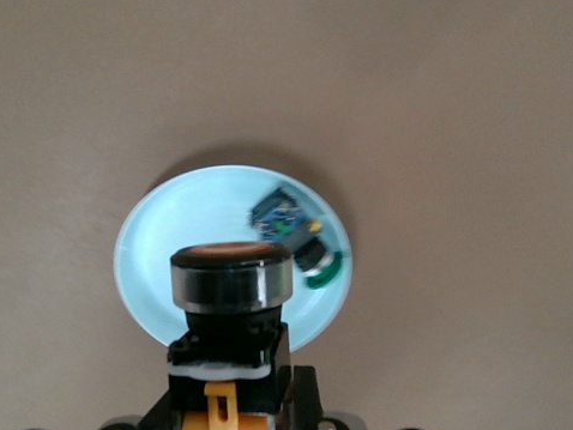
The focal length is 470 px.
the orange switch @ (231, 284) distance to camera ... 0.12 metres
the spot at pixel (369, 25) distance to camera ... 0.32 metres
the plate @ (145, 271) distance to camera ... 0.38 metres
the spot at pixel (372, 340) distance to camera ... 0.44 metres
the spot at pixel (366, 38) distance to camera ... 0.32 metres
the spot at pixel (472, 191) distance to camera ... 0.38 metres
